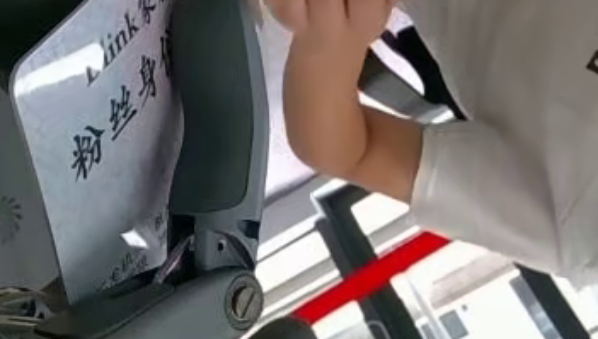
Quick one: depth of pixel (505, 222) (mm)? 792 mm
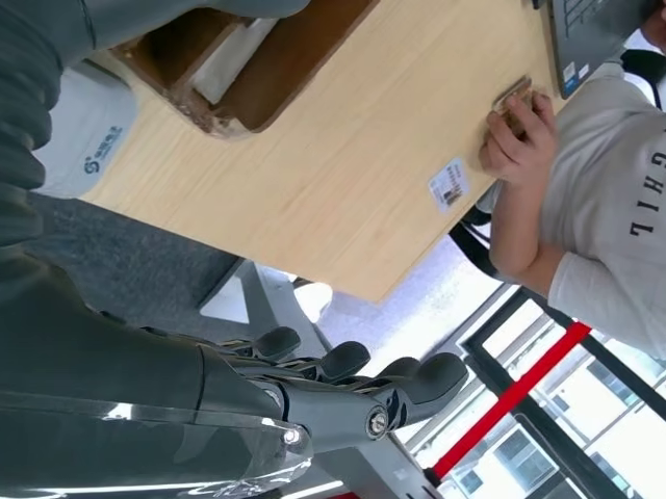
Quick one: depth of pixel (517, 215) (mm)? 682 mm
